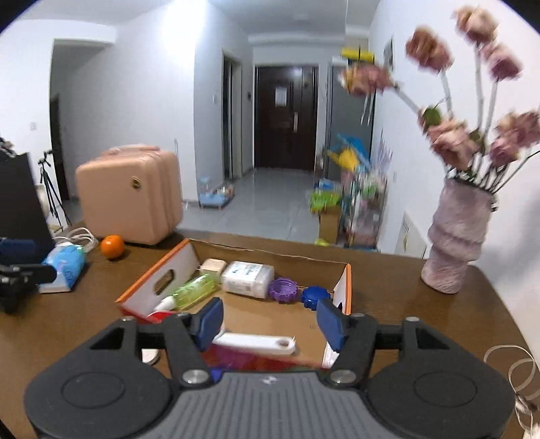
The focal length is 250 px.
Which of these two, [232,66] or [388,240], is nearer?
[388,240]

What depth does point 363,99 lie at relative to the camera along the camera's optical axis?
7.899 ft

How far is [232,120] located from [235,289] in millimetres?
3797

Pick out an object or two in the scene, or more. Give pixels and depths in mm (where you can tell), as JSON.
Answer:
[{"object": "purple cap", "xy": [285, 290], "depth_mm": 448}, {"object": "green tube", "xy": [192, 290], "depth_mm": 428}, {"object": "blue cap", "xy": [314, 295]}, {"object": "blue tissue pack", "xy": [64, 261], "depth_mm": 435}]

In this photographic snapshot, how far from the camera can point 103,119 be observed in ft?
8.585

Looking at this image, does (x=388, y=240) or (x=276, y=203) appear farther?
(x=276, y=203)

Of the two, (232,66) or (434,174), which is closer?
(434,174)

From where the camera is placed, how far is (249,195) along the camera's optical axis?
3438 mm

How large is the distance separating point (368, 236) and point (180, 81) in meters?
2.557

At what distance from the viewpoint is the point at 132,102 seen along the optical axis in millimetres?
2450

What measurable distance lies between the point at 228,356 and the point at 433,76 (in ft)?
4.541

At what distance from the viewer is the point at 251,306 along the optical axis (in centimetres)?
43.8

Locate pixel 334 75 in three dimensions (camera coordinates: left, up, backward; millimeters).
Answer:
(-723, 1900, -2360)

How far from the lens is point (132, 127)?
2.612 metres

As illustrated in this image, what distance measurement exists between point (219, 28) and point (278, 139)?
7.952ft

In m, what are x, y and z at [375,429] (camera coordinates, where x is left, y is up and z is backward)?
(-0.023, -0.041, -0.040)

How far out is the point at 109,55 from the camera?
215.4 centimetres

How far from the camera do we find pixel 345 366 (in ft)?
0.221
